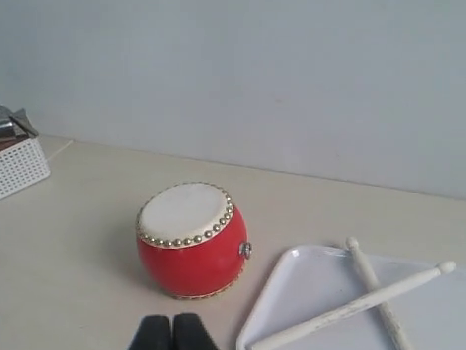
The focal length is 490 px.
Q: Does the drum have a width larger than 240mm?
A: No
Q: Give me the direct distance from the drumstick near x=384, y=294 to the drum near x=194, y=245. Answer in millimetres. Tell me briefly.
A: 209mm or so.
